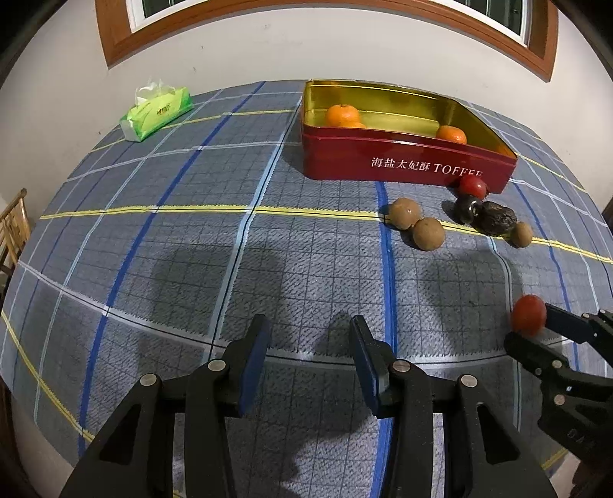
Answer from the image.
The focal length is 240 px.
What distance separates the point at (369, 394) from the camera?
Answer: The point at (369, 394) sits about 7.5 centimetres away.
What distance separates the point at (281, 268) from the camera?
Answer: The point at (281, 268) sits about 15.6 centimetres away.
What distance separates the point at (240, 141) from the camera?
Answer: The point at (240, 141) sits about 25.7 centimetres away.
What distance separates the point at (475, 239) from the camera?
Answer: The point at (475, 239) sits about 16.4 centimetres away.
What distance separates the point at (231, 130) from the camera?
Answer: The point at (231, 130) sits about 27.9 centimetres away.
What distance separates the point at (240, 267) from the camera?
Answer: The point at (240, 267) sits about 15.7 centimetres away.
